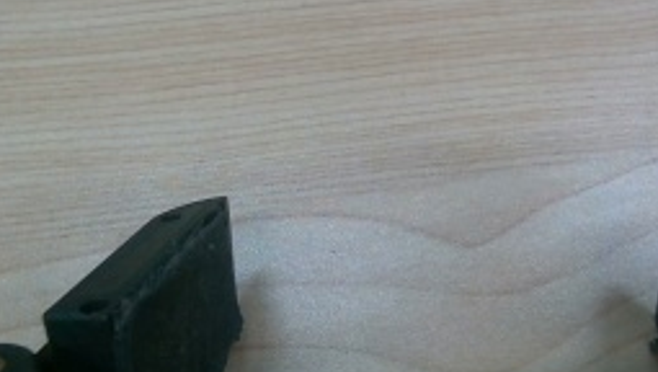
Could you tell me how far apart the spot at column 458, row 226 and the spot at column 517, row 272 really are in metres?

0.015

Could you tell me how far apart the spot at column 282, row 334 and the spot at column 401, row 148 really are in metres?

0.045

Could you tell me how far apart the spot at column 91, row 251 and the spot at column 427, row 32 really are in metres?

0.088

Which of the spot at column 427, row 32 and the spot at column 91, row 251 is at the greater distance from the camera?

spot at column 427, row 32

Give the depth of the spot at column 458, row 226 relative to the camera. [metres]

0.108

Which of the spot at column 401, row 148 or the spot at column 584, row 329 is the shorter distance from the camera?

spot at column 584, row 329

